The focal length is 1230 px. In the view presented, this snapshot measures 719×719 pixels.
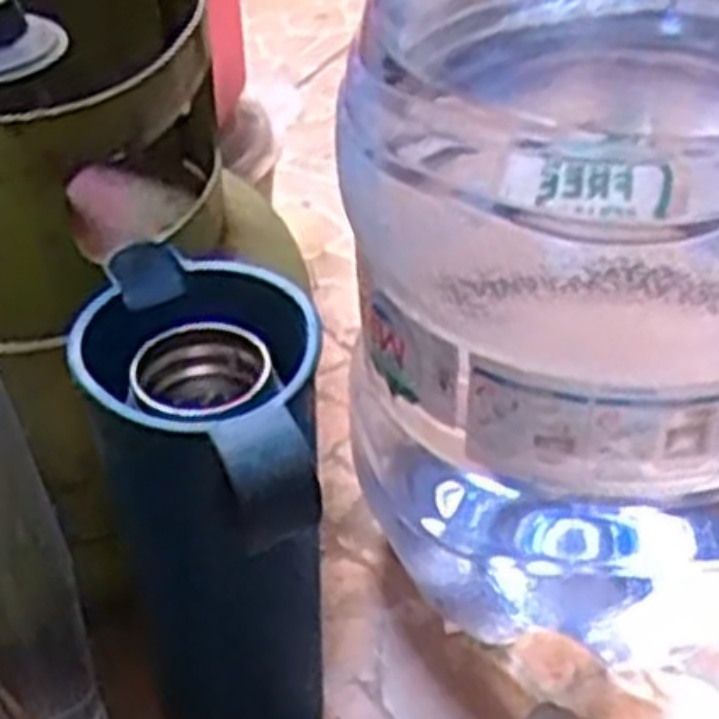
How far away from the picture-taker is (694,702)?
592 mm

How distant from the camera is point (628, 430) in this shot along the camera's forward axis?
1.585 ft

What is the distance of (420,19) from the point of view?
0.537 meters

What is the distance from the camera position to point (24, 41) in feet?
1.708

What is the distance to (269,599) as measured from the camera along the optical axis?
1.794 feet

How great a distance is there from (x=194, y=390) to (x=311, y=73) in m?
0.670

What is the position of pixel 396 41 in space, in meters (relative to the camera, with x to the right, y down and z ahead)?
(0.014, -0.130, 0.533)

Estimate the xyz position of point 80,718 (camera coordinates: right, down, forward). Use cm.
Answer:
(-13.1, 16.8, 55.6)

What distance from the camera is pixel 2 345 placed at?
0.516m

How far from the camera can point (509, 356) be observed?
484mm

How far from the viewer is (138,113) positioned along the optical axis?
0.490 metres

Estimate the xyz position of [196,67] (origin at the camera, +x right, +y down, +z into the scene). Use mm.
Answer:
(-69, -120, 530)

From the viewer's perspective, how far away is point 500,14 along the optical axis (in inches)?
21.36

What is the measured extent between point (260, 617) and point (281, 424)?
0.163 m
